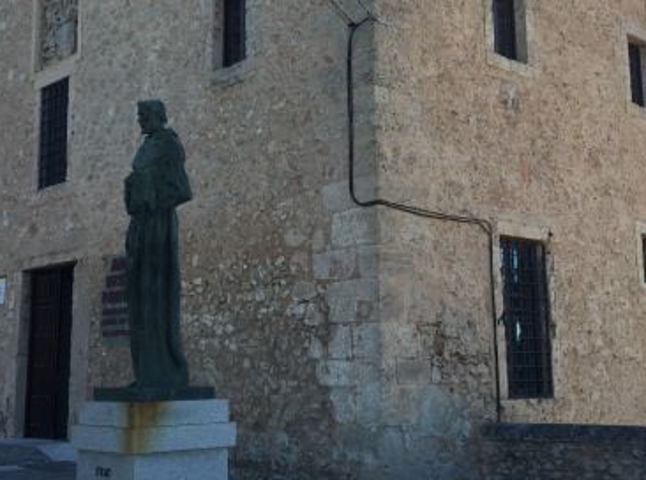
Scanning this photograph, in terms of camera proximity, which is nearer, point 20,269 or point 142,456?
point 142,456

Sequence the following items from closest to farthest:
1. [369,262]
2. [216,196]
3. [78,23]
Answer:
[369,262] < [216,196] < [78,23]

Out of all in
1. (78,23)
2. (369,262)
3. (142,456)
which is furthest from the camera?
(78,23)

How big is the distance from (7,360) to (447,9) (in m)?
7.93

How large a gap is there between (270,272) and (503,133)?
297 cm

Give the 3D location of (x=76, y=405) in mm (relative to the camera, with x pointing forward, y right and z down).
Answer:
(11252, -3149, 2105)

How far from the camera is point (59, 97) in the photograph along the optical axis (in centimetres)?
1263

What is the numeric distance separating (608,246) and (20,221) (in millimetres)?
8234

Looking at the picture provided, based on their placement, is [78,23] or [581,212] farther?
[78,23]

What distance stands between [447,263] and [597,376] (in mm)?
2894

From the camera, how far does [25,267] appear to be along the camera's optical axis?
12.5m

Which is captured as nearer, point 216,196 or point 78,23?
point 216,196

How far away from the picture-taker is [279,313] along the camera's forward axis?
8815 mm

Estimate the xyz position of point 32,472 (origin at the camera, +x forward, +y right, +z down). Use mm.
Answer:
(9439, -3105, 2477)

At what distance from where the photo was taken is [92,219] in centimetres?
1139

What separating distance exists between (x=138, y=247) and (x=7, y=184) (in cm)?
936

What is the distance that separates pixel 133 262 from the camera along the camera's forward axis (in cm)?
471

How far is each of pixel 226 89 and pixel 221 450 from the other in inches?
238

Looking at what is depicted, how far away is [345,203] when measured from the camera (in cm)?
821

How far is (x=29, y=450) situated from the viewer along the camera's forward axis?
36.6 feet

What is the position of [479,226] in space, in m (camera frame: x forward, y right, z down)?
(8.95, 1.60, -0.14)

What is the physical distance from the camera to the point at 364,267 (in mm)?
7931

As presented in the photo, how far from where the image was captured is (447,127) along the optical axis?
880 centimetres
